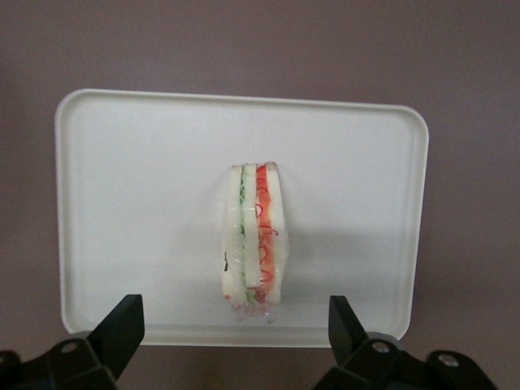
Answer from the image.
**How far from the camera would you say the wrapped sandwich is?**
267 mm.

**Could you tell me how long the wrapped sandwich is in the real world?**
142 mm.

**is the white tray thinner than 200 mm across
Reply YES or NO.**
NO.

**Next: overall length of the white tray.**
381 mm.

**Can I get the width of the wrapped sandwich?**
55 mm.

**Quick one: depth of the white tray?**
323 mm.

